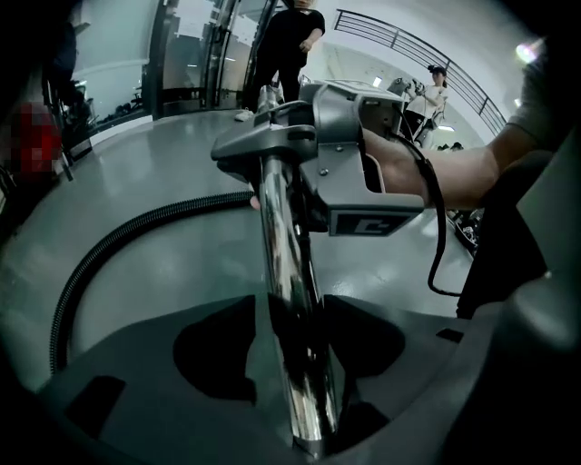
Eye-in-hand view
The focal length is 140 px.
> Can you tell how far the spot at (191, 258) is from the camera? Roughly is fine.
22 centimeters.
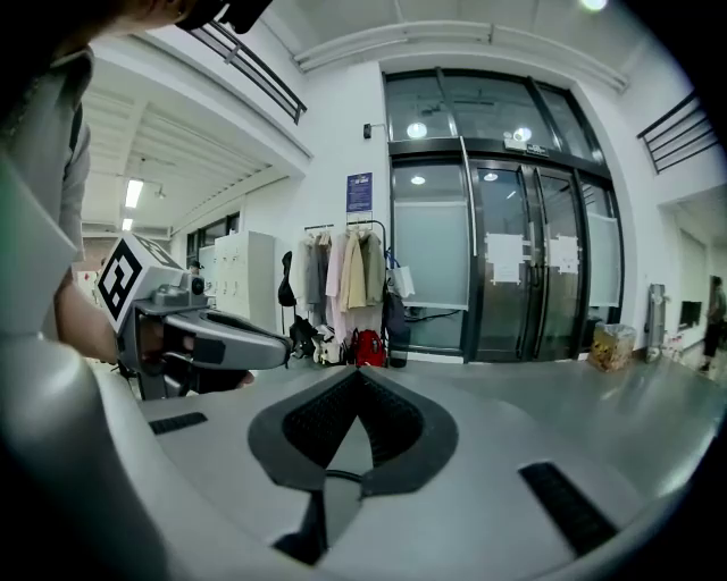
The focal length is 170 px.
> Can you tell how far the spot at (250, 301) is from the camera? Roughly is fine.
189 centimeters.
